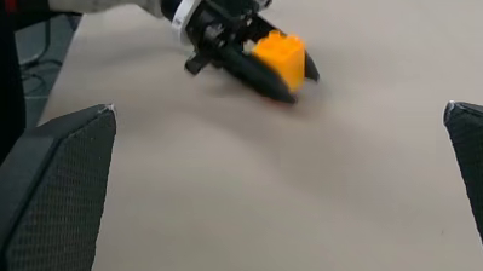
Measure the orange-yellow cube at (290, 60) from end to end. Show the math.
True size ≈ 4.3 cm
Edges: (267, 37), (304, 74)
Apparent size = √((304 - 267)² + (74 - 37)²) = 52 px
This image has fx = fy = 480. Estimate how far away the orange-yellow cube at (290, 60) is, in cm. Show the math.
Distance = focal length · true size / apparent size = 480 · 4.3 / 52 = 39.7 cm
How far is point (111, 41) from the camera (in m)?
0.455
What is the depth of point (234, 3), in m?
0.392
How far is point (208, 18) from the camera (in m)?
0.380
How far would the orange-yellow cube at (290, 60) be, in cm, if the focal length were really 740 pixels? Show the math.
Distance = focal length · true size / apparent size = 740 · 4.3 / 52 = 61.2 cm
